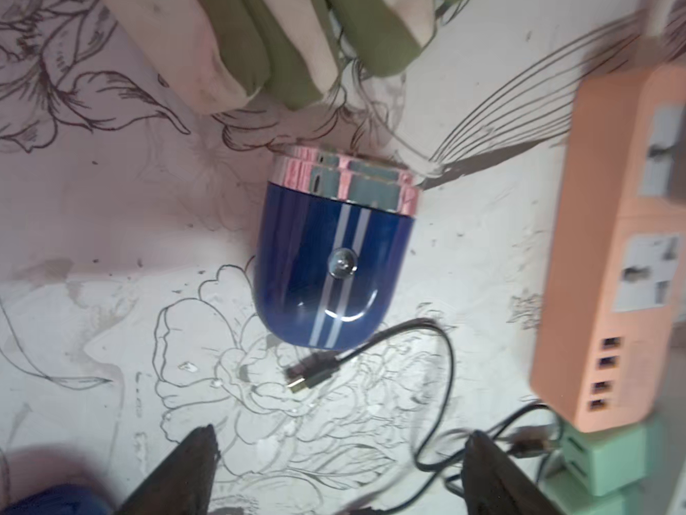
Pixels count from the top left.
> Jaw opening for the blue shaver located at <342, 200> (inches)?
Looks like 2.1 inches.
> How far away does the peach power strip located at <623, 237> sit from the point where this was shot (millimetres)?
Approximately 153 millimetres.
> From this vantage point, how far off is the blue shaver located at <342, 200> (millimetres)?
It's about 118 millimetres away.
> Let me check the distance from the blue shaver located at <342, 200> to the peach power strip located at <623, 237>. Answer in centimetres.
The distance is about 13.0 centimetres.
